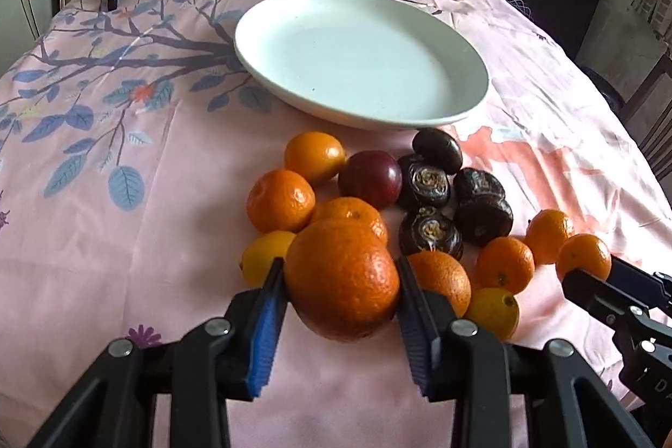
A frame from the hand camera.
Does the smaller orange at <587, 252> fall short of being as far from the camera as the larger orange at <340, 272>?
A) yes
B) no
B)

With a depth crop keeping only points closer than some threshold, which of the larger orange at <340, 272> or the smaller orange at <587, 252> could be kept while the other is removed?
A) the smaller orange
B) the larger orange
B)

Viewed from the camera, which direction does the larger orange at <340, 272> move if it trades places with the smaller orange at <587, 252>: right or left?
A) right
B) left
A)

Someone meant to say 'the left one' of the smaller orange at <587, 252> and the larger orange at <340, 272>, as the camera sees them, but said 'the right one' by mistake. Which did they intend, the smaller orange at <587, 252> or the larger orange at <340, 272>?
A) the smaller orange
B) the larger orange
B)

